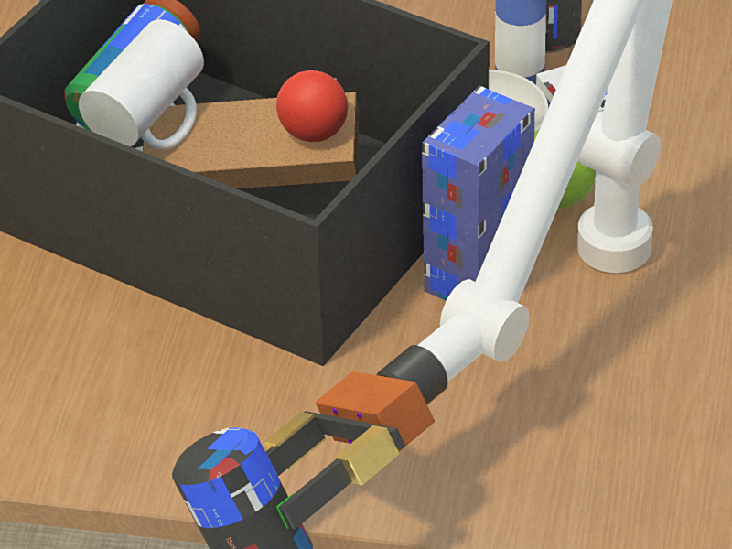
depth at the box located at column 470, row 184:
2.8 m
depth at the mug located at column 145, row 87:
2.9 m
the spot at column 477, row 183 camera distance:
2.8 m
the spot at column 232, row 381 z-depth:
2.8 m
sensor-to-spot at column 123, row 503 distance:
2.7 m
